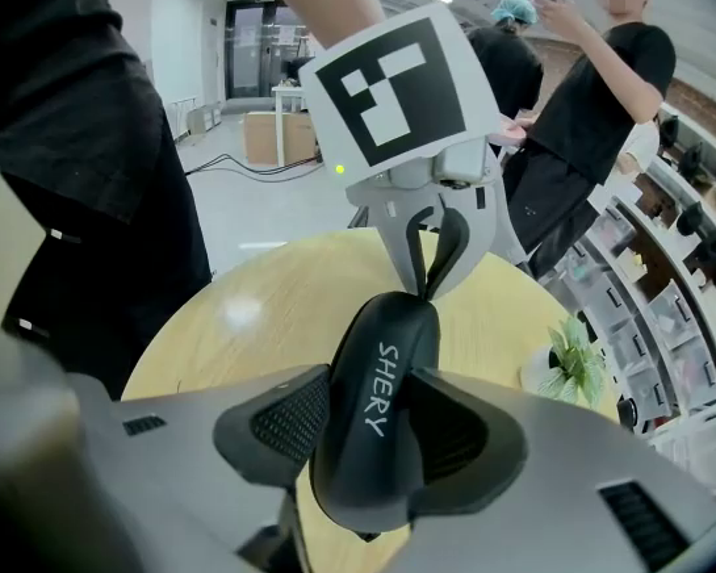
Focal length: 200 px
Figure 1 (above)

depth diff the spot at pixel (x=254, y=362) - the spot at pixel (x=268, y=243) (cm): -109.4
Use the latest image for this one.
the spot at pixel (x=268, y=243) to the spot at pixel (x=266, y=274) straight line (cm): 118.8
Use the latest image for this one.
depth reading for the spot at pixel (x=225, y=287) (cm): 17.9
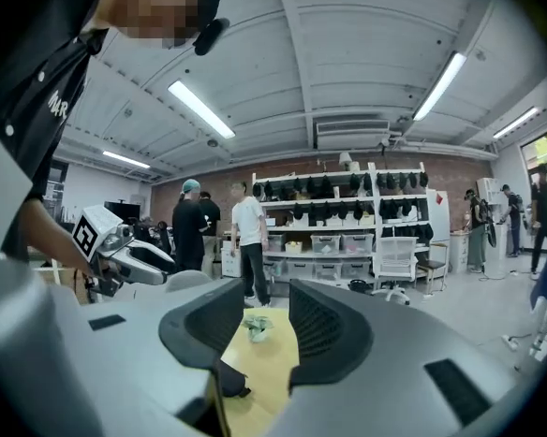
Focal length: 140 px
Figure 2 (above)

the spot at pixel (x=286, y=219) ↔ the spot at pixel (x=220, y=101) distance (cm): 235.1
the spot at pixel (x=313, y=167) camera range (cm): 290.4
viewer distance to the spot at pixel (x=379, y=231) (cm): 195.1
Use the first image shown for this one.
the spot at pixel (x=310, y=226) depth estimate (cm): 138.7
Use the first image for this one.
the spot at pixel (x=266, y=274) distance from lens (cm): 19.6
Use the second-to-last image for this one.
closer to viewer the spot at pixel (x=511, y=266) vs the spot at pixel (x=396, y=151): spot at pixel (x=396, y=151)
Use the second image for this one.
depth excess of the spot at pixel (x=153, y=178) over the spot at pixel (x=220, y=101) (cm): 239.9
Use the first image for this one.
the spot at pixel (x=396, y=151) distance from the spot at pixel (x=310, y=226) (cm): 140.0
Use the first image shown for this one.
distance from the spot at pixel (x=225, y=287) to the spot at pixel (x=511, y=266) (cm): 39.0
